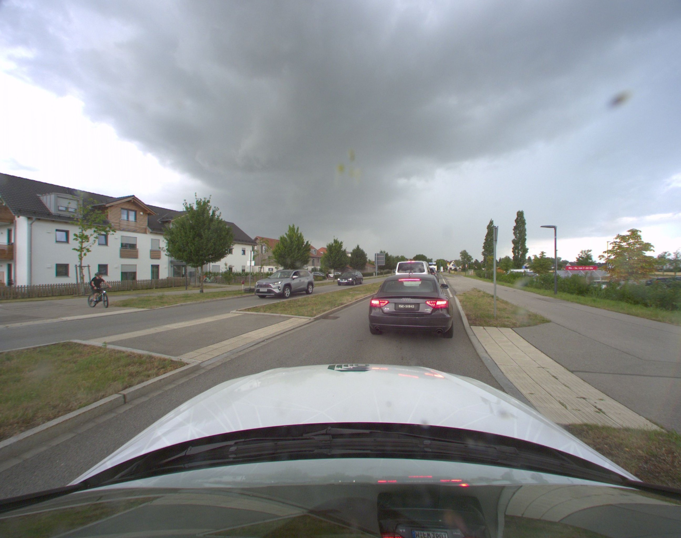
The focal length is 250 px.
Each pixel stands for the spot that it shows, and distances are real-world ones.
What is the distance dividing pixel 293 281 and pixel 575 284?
20467 millimetres

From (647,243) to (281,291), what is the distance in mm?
23200

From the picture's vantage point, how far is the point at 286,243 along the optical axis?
28108mm

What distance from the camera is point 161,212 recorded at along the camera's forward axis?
109 ft

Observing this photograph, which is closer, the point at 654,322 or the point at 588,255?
the point at 654,322

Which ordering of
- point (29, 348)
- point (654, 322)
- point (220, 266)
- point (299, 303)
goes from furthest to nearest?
point (220, 266)
point (299, 303)
point (654, 322)
point (29, 348)

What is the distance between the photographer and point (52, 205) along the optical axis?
21479 mm

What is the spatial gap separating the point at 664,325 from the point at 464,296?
21.9 feet

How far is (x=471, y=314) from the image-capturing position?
776 centimetres

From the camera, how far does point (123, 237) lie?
26.0m

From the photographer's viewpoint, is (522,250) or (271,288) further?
(522,250)

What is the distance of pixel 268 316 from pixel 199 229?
40.9ft

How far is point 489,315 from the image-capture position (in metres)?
7.39

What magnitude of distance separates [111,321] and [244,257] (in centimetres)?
3510

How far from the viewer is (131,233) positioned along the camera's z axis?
2669 centimetres

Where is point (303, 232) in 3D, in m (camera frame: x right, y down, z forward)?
(-4.94, -4.10, 29.93)

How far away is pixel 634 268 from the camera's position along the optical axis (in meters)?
16.3

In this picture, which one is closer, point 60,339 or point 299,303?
point 60,339

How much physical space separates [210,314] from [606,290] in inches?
953

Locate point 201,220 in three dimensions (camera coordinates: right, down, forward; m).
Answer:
(-9.79, -3.14, 17.30)

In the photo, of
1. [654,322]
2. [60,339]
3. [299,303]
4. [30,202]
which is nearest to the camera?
[60,339]

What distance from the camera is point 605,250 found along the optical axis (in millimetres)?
18060

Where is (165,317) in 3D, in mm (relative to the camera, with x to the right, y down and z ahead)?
(-6254, 1710, 8877)
